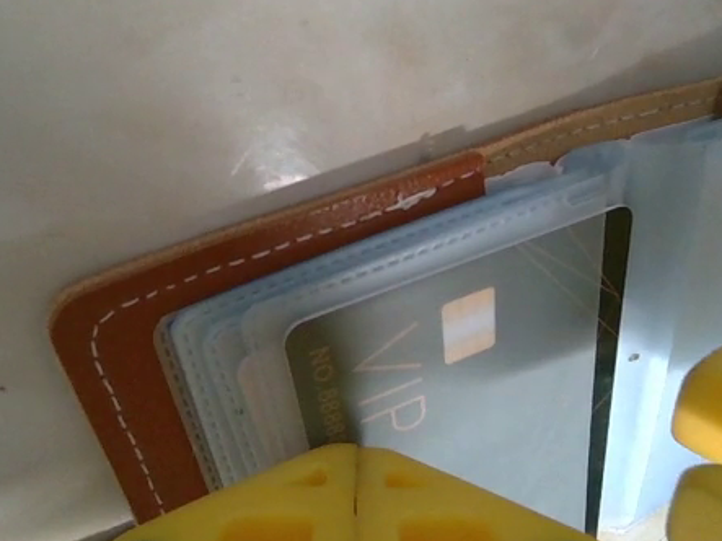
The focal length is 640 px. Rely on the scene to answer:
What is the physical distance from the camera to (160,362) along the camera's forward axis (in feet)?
0.251

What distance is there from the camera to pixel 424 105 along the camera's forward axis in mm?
82

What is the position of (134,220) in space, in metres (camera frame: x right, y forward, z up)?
(-0.025, 0.071, 0.006)

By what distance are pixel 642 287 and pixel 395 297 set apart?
0.150 ft

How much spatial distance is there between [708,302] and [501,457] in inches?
1.75

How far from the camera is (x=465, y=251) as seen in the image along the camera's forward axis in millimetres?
85

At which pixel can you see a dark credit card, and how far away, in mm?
(493, 370), 98 mm

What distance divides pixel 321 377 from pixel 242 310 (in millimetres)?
16

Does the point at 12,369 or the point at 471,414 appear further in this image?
the point at 471,414

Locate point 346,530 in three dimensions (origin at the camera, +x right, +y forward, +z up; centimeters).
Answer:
(-0.2, 6.8, -2.7)

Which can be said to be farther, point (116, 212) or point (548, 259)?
point (548, 259)

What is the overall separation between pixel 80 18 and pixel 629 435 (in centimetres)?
11.4

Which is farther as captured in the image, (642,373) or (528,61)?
(642,373)

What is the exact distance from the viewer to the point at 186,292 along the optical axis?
0.075m

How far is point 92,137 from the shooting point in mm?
64

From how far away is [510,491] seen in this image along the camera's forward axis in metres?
0.115

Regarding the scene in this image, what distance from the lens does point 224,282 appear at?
77 millimetres

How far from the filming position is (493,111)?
8.8 centimetres
